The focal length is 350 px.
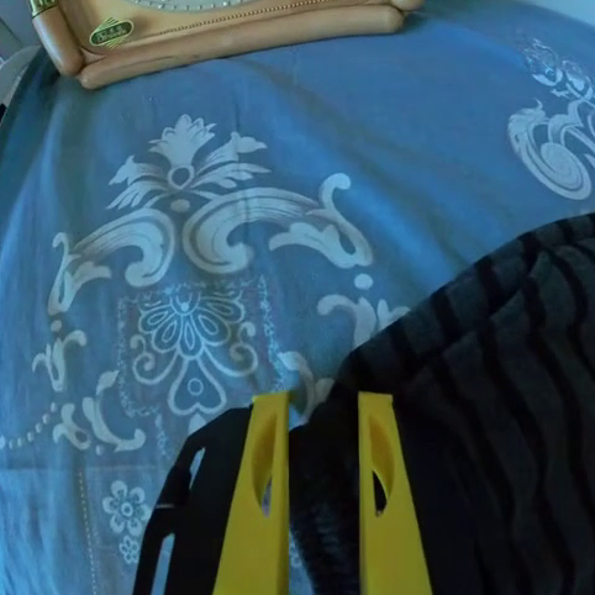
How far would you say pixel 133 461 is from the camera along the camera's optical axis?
0.213m

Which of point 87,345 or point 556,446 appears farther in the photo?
point 87,345

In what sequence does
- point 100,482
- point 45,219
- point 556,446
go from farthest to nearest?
point 45,219 → point 100,482 → point 556,446

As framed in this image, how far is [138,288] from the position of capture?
262mm

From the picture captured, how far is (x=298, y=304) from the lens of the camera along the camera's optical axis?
23.8 centimetres

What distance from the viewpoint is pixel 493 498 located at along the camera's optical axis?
14.2cm

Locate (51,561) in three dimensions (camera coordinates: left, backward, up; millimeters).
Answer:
(219, -190, -198)

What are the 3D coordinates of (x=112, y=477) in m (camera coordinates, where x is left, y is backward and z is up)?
(0.140, -0.211, -0.121)

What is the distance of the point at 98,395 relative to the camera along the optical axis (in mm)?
235

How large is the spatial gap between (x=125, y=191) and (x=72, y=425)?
8.12 inches

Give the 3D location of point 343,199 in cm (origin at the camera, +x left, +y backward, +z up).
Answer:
(-3.3, -26.3, 7.5)

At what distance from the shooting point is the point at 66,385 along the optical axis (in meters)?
0.242

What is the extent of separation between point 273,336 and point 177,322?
7.3 cm

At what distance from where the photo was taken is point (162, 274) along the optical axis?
263 mm

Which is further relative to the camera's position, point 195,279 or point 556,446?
point 195,279

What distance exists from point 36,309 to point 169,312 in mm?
147

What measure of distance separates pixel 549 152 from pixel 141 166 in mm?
370

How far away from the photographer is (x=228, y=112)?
1.040ft

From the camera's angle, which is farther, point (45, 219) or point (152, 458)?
point (45, 219)

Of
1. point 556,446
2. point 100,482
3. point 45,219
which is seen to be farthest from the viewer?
point 45,219

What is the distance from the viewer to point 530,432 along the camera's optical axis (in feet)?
0.506

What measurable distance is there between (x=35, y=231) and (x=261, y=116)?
24.3cm

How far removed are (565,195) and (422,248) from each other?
15.3 cm
